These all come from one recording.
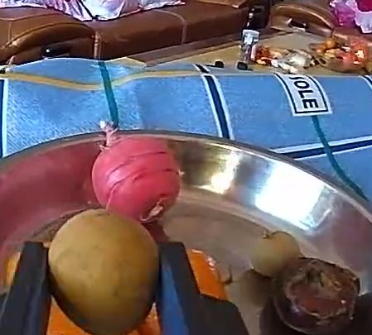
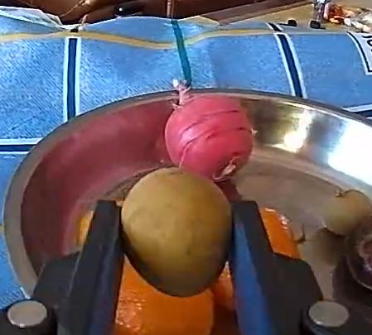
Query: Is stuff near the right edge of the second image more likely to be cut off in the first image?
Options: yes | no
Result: no
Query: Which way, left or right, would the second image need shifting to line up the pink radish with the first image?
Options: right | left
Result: left
